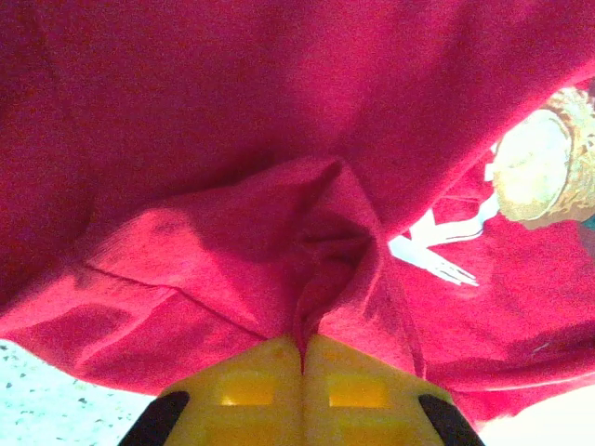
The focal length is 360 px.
Estimate, in the real 3D scene, the distance from point column 587, row 131 to the red cloth at pixel column 316, row 242. Roughly is fine. -> 12 centimeters
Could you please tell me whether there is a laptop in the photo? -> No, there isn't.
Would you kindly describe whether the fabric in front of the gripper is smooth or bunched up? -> The fabric is bunched up and wrinkled at the gripper's tips.
Are the camera and the red cloth at pixel column 316, row 242 less than 20 centimeters apart? -> yes
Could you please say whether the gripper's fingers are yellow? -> Yes, they are yellow.
